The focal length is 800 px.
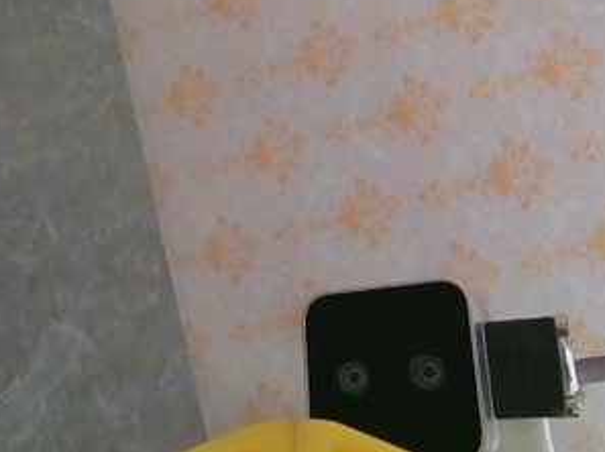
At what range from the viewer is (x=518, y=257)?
637 mm

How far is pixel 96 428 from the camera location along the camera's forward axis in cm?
47.8

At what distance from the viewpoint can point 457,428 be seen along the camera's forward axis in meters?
0.176

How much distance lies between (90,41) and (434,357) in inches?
19.49

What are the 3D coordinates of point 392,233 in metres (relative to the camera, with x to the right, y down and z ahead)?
(0.073, 0.005, 0.660)

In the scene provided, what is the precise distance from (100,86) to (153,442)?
10.32 inches

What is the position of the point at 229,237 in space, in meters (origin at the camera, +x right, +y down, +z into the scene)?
(-0.063, 0.009, 0.693)

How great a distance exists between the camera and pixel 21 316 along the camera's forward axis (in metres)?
0.431

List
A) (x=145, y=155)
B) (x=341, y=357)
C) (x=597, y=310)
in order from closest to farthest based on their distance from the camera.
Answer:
(x=341, y=357) < (x=597, y=310) < (x=145, y=155)

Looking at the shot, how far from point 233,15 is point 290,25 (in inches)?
2.11

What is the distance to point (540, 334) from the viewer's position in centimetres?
18.1

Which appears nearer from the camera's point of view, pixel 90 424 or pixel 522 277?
pixel 90 424

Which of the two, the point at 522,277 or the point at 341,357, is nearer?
the point at 341,357

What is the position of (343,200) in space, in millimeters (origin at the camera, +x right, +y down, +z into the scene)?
(34, -22, 671)

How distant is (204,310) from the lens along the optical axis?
69.5 cm

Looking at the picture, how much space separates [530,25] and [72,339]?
0.425 metres

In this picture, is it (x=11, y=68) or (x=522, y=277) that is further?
(x=522, y=277)

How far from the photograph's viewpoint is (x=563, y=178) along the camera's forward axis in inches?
24.81

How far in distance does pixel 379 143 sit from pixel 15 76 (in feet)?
0.993

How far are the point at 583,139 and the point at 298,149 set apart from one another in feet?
0.754

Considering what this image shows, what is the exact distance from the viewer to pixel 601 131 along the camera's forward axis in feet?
2.047

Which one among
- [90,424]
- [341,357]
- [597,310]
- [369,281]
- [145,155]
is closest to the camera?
[341,357]

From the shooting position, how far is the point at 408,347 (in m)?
0.183
